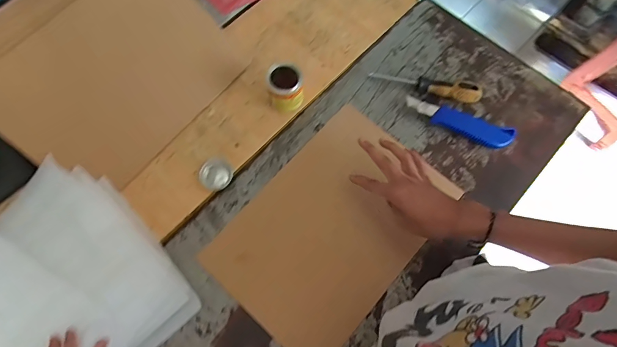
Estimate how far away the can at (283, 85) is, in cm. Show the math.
Edge pixels: (285, 64), (285, 112)
Real size parallel to the image plane ≈ 7.6 cm
Size in the image = 112 - 64 = 48 px
Focal length ≈ 380 px
Depth = focal length · real size / size in the image = 380 · 7.6 / 48 = 60.2 cm
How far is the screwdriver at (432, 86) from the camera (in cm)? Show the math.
Edge pixels: (368, 76), (482, 89)
Real size parallel to the image plane ≈ 19.0 cm
Size in the image = √((482 - 368)² + (89 - 76)²) = 115 px
Depth = focal length · real size / size in the image = 380 · 19.0 / 115 = 62.8 cm
